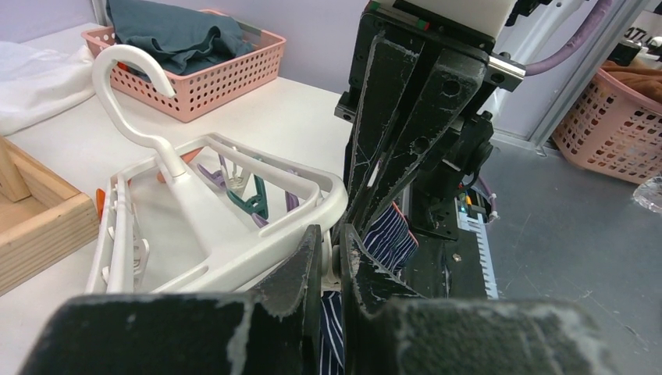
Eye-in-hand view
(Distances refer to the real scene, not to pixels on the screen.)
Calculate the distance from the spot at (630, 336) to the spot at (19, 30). 107.8 centimetres
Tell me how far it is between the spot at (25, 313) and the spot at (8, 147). 18.7 centimetres
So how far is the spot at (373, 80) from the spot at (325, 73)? 63.9 centimetres
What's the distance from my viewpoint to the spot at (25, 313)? 29.0 centimetres
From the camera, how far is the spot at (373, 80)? 15.8 centimetres
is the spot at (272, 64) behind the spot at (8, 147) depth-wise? yep
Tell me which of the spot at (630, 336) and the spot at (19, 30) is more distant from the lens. the spot at (19, 30)
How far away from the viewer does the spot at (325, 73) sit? 76.1 centimetres
